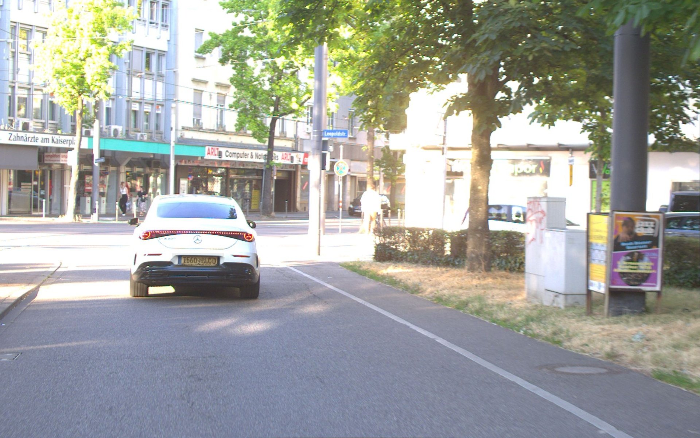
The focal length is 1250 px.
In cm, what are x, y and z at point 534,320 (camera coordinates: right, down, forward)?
(216, 122, 1446)

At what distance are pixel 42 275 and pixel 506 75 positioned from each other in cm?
832

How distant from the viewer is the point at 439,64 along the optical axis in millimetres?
21606

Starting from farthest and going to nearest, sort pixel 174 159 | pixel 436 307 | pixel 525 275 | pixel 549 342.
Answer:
1. pixel 174 159
2. pixel 525 275
3. pixel 436 307
4. pixel 549 342

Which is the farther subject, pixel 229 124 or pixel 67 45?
pixel 229 124

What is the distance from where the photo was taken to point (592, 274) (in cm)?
1517

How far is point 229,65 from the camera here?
75980mm

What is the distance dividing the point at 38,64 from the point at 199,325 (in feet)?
164

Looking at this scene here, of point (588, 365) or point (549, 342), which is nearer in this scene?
point (588, 365)

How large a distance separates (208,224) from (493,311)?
3.90 m

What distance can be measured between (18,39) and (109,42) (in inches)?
200

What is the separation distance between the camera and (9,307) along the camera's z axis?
49.6ft

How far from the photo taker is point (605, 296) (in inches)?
668

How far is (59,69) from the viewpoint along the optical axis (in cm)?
5595

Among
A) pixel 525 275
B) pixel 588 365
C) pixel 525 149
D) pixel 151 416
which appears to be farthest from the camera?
pixel 525 149

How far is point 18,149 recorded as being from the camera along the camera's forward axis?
5651 cm

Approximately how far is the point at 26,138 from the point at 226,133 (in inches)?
815

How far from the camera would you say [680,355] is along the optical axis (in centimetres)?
1104

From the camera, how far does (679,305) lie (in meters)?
15.0

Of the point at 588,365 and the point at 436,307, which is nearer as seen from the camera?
the point at 588,365

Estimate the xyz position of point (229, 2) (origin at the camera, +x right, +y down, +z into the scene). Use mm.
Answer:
(-7165, -12780, 75723)

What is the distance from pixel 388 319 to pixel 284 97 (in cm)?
5908

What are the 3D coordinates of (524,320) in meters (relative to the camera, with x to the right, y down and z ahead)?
(2.08, 1.23, 14.65)
